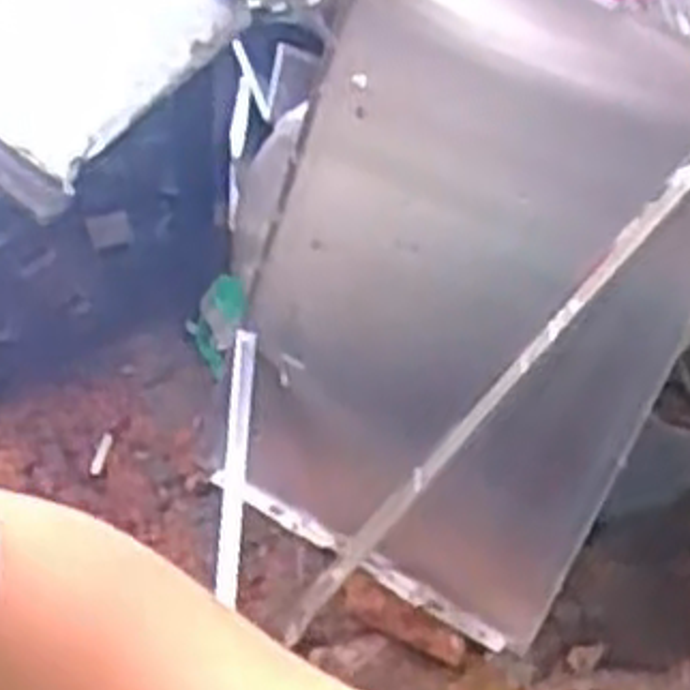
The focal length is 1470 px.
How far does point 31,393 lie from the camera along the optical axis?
1.10 m

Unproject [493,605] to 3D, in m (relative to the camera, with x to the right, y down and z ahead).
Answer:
(0.102, 0.179, 0.994)

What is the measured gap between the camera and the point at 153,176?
1122 millimetres

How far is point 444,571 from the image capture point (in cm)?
100.8

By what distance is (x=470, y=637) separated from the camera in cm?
98.5

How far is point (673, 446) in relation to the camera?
99.4 cm

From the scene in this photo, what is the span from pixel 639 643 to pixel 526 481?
14.0cm

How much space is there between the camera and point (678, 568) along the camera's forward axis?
1.02 m

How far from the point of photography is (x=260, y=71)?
1.08 meters

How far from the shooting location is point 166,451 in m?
1.08

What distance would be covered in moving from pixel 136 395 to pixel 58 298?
0.09 metres

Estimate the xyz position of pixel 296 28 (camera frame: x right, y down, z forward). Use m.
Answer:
(-0.037, -0.240, 1.130)

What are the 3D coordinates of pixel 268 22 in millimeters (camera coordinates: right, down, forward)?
(-57, -243, 1124)

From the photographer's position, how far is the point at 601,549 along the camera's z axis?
3.440 feet
